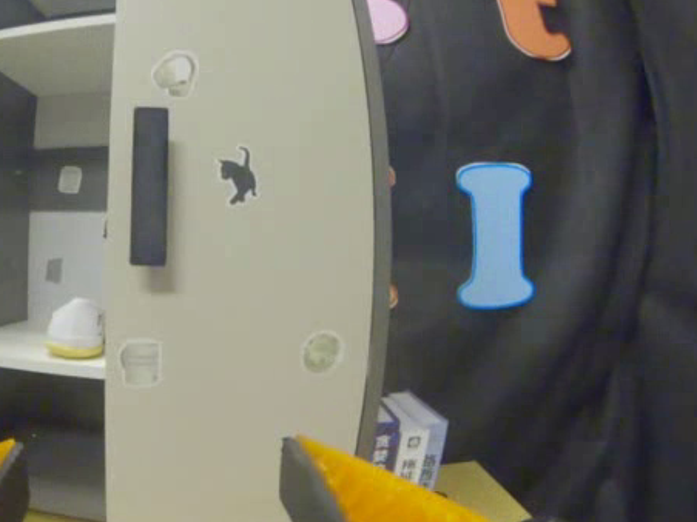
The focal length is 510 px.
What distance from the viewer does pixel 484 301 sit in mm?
971

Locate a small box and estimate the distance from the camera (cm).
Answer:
(410, 433), 55.7 cm

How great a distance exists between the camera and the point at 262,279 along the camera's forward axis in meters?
0.458

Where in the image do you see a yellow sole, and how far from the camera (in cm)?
(74,328), 47.1 cm

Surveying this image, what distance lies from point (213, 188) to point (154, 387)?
226 mm

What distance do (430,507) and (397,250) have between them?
85.4 cm

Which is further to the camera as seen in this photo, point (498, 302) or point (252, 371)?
point (498, 302)

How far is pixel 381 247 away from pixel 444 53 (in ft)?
2.262

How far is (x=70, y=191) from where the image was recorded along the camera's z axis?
701 millimetres

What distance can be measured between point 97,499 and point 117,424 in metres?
0.137

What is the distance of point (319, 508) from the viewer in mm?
116

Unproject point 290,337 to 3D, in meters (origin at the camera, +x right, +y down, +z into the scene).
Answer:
(-0.052, 0.082, 0.463)

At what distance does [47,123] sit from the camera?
685mm

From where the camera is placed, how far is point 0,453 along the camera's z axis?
11.0 cm

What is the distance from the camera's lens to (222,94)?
449mm

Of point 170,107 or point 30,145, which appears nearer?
point 170,107

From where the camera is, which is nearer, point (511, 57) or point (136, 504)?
point (136, 504)

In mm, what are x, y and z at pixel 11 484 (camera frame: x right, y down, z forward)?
(-88, 76, 104)

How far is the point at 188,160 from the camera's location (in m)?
0.443
